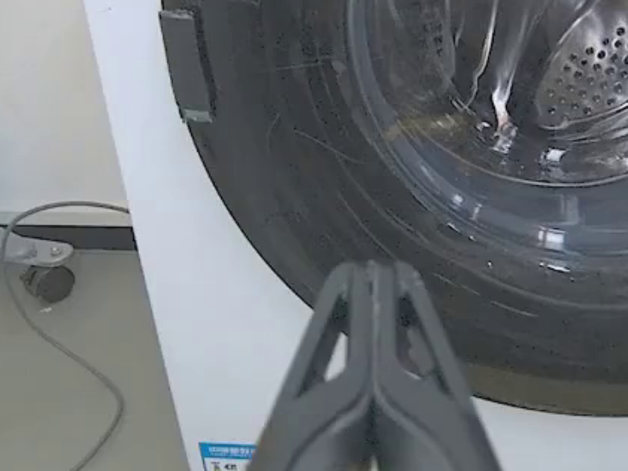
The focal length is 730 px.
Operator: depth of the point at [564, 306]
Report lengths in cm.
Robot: The camera is separated from the point at [564, 306] by 45.7 cm.
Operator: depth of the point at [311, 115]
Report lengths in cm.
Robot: The camera is separated from the point at [311, 115] by 44.0 cm.
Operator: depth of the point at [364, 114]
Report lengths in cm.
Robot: The camera is separated from the point at [364, 114] by 46.0 cm.
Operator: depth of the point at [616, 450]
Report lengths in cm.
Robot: The camera is separated from the point at [616, 450] by 54.6 cm.
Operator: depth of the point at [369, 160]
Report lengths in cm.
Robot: The camera is separated from the point at [369, 160] by 46.3 cm.
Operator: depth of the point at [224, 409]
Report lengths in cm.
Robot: The camera is separated from the point at [224, 409] by 59.0 cm.
